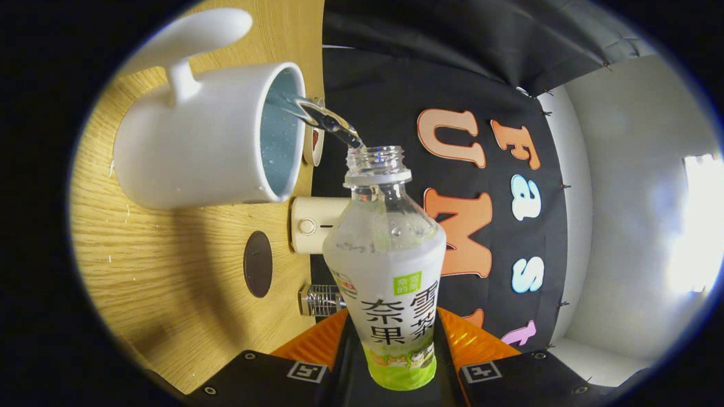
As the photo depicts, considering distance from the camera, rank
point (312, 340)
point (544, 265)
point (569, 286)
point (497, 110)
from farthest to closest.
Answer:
point (569, 286) > point (497, 110) > point (544, 265) > point (312, 340)

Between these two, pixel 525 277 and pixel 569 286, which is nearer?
pixel 525 277

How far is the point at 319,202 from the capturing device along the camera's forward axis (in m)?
0.438

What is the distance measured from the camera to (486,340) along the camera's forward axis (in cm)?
8.0

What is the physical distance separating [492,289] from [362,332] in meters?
0.901

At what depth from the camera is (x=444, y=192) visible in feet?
2.604

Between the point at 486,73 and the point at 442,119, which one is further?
the point at 486,73

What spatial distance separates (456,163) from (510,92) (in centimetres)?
100.5

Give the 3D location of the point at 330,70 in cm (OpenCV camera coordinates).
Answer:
(-17.6, -71.1, 87.6)

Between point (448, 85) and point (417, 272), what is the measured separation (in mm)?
1233

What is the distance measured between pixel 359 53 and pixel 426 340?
4.212ft

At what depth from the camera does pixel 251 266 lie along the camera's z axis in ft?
0.804

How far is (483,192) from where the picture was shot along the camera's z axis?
2.739 ft

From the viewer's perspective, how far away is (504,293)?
76.5cm

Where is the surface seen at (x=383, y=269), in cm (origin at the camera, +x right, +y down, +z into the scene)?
(0.7, 2.7, 7.9)

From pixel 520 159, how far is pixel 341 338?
4.155 feet

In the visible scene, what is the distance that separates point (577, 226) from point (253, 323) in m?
2.588

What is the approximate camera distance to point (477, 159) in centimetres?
87.2

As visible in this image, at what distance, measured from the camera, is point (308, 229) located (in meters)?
0.419

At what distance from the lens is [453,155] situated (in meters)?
0.848

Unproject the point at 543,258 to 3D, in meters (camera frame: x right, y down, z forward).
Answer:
(0.933, 0.322, 0.867)

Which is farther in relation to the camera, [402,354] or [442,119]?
[442,119]

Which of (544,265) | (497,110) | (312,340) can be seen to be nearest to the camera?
(312,340)
